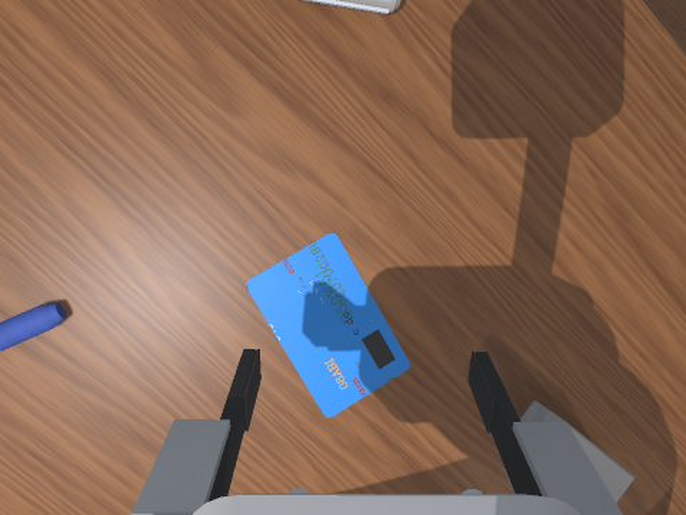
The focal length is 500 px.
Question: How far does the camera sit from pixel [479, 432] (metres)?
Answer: Somewhere near 0.282 metres.

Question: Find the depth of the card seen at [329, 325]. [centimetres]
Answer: 26.5 centimetres from the camera.

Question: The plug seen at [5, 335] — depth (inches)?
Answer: Roughly 9.2 inches from the viewpoint.

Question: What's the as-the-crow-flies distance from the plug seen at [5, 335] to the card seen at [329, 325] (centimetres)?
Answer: I'd say 15.2 centimetres.

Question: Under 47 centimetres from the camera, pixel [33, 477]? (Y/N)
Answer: Y

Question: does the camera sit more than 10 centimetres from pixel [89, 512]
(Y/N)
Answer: Y

